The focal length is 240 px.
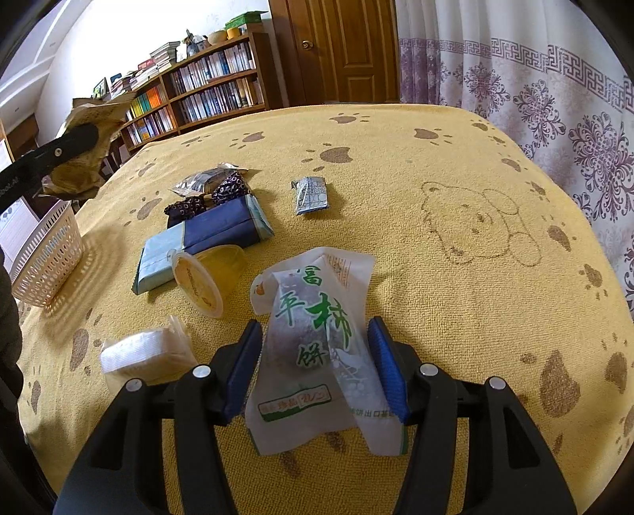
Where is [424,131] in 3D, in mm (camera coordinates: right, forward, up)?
(154, 285, 184)

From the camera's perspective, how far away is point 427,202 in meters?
0.18

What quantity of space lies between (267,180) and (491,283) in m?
0.22

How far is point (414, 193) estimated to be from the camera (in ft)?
0.63

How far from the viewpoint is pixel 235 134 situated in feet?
1.22

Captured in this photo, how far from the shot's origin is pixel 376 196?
7.73 inches

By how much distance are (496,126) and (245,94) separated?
1.50m

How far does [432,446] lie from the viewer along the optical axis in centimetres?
4.2

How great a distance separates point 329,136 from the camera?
0.974 feet

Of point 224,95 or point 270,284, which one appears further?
point 224,95

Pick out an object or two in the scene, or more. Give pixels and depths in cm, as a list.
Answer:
- white persimmon-cake bag (317,337): 9.3 cm
- jelly cup (204,277): 12.3 cm

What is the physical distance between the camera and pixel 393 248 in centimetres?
15.7

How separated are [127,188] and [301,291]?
0.40 m

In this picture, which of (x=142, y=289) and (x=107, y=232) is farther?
(x=107, y=232)

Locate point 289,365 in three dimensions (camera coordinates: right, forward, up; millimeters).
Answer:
(-11, 93, -42)

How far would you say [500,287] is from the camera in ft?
0.40

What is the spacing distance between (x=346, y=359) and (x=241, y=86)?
5.689ft
